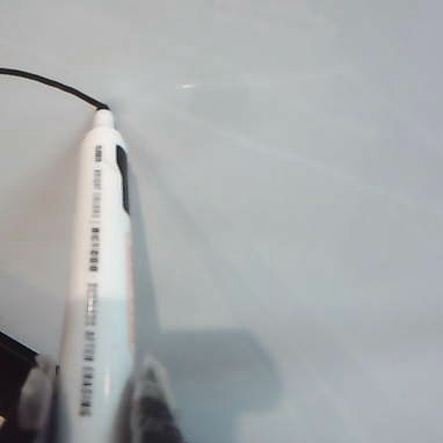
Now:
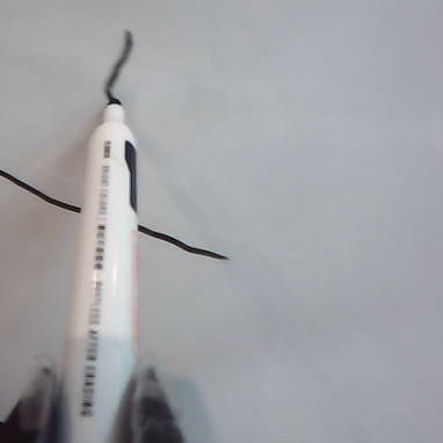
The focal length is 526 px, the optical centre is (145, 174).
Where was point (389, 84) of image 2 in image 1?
out of view
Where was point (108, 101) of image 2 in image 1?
moved
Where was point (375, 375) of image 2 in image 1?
out of view
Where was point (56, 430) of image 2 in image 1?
on the gripper
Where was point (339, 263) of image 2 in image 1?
out of view
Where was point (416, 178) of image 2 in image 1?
out of view
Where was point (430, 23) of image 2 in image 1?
out of view
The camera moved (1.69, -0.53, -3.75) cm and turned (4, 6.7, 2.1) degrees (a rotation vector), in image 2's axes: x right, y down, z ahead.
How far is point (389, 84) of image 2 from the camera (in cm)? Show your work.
In image 1: out of view, so can't triangulate
Depth by eye ≈ 15.0 cm
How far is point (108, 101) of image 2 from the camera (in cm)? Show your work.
In image 1: it moved, so can't triangulate
Depth by eye ≈ 18.6 cm
